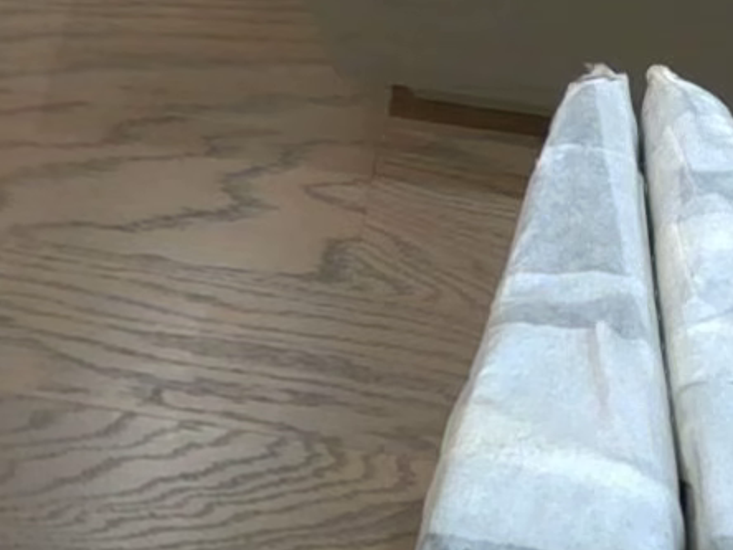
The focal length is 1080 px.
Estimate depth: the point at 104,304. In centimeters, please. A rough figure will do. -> 95
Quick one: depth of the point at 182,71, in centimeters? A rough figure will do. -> 98
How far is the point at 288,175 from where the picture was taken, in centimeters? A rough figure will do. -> 95
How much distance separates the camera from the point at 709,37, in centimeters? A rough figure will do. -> 65
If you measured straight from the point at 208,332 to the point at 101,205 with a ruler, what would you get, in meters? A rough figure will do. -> 0.15
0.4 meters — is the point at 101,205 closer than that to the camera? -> no
